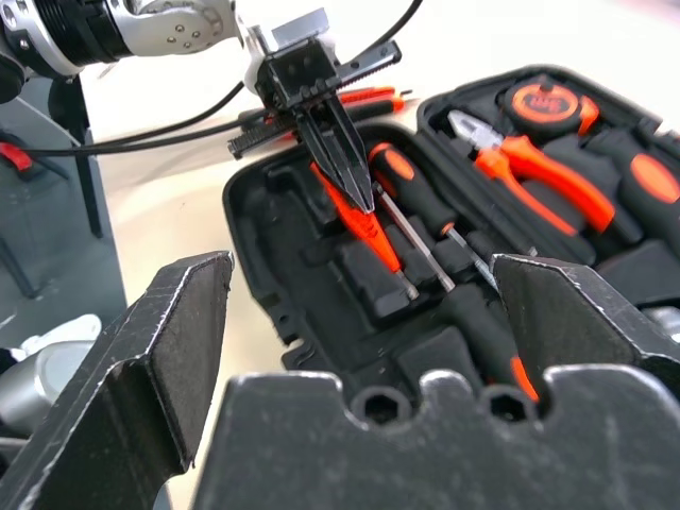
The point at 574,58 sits 0.401 meters from the camera.
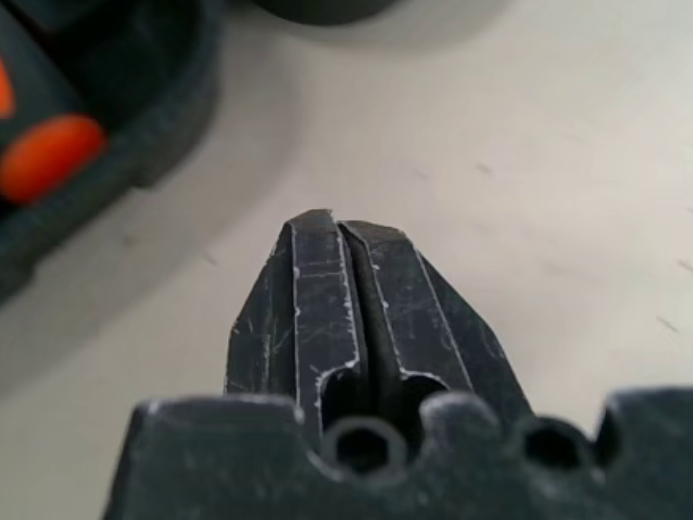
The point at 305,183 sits 0.133 meters from the camera.
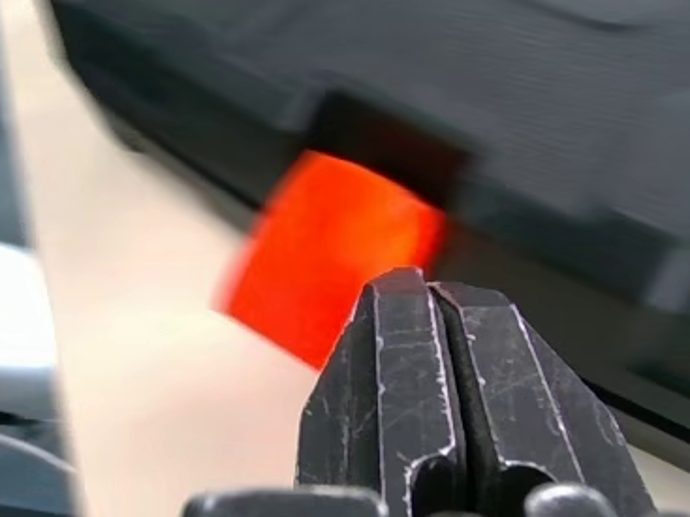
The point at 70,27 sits 0.198 meters from the camera.
